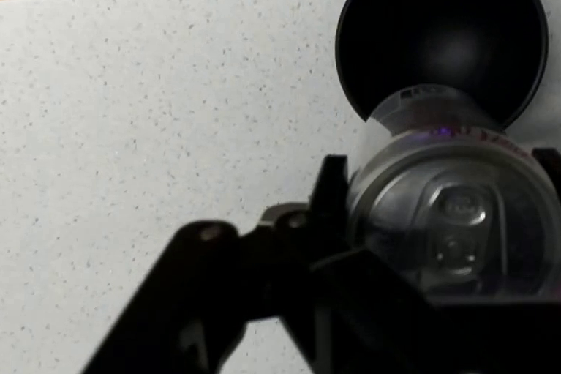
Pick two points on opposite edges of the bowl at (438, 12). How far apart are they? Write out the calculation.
Real size ≈ 12.2 cm
Edges: (337, 24), (547, 36)
Size in the image = √((547 − 337)² + (36 − 24)²) = 210 px
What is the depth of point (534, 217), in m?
0.13
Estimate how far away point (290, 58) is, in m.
0.38
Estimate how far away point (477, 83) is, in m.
0.36
